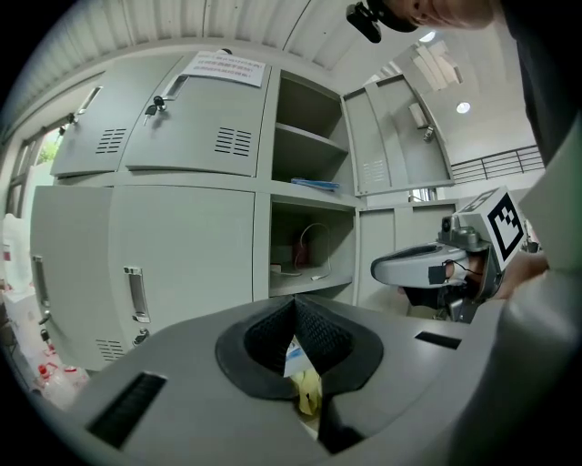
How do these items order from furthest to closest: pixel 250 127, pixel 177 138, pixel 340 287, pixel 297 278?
pixel 340 287 → pixel 297 278 → pixel 250 127 → pixel 177 138

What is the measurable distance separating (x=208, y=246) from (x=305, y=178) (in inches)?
24.83

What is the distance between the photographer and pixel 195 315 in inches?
7.75

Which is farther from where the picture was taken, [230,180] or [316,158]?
[316,158]

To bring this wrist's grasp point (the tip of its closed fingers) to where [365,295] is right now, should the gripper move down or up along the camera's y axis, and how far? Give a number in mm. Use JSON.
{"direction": "down", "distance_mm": 127}

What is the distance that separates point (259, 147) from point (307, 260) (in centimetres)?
54.7

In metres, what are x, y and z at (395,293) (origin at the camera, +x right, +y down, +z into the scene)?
(0.256, 0.154, 0.282)

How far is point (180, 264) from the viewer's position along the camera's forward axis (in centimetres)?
19.3

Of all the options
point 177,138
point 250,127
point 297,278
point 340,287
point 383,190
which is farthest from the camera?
point 340,287

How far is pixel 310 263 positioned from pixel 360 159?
0.494 m

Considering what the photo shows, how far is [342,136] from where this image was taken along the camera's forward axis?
457mm

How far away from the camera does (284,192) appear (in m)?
0.276

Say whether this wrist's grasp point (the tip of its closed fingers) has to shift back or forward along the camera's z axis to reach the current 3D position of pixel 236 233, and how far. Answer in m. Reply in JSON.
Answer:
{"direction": "forward", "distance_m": 0.126}

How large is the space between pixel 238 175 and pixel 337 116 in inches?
21.00

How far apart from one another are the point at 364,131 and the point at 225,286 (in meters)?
0.557

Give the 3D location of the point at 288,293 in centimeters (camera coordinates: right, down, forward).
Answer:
(-1.1, 15.4, 32.7)

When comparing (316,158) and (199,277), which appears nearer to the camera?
(199,277)

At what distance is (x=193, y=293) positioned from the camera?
0.652ft

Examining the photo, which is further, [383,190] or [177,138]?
[383,190]

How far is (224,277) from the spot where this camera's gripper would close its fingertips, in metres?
0.175

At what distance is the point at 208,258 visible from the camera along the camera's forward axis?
21.4 centimetres

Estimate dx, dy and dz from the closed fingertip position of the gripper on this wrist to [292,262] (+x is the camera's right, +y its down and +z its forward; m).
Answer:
(-0.011, 0.101, 0.577)

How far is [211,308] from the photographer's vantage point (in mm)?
210

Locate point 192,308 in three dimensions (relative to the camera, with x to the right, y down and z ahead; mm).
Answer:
(-180, 136, 196)

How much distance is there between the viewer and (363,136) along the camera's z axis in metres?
0.354

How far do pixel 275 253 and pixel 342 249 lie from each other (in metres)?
0.335

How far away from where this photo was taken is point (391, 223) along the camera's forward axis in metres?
0.304
